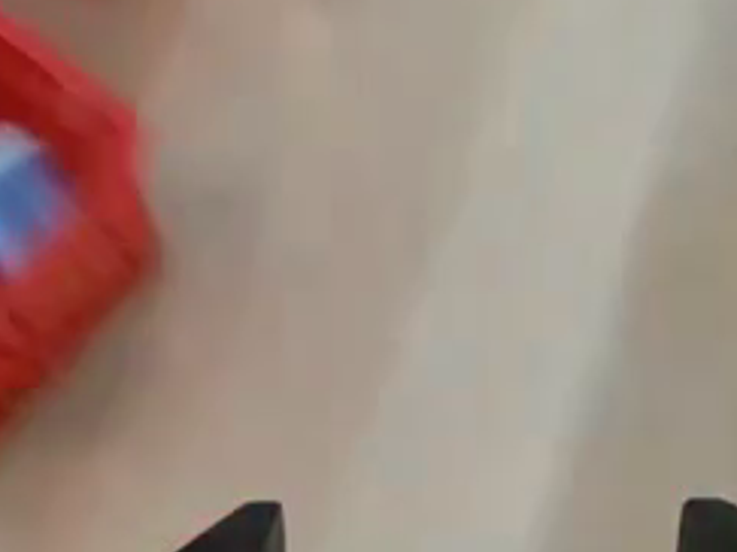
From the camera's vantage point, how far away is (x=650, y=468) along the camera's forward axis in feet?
0.73

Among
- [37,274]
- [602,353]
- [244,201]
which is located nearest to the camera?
[37,274]

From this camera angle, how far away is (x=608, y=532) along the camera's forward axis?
220mm

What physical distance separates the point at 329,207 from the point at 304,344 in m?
0.04

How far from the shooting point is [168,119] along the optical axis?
27.9cm

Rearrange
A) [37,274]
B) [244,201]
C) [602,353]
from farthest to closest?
[244,201] → [602,353] → [37,274]

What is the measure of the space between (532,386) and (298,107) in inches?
3.97

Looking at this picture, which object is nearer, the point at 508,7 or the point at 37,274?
the point at 37,274

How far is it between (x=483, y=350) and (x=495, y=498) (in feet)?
0.12

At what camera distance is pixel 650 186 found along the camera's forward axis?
25.0 cm

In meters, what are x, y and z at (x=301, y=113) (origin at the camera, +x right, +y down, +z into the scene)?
(-0.018, -0.044, 0.273)

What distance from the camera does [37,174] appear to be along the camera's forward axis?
229 millimetres

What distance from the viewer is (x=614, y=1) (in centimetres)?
27.2

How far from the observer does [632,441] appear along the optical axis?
8.93 inches

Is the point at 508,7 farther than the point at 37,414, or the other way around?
the point at 508,7

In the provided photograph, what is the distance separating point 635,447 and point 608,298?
3.8 cm

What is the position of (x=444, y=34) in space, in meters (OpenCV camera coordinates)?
(0.021, -0.065, 0.276)

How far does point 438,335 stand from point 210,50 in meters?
0.11

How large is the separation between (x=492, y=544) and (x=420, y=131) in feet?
0.36

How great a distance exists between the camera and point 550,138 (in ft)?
0.85

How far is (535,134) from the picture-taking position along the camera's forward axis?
261 mm

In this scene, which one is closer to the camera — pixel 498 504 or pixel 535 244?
pixel 498 504

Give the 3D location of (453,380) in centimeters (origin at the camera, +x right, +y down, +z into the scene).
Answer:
(2.1, 2.6, 23.9)
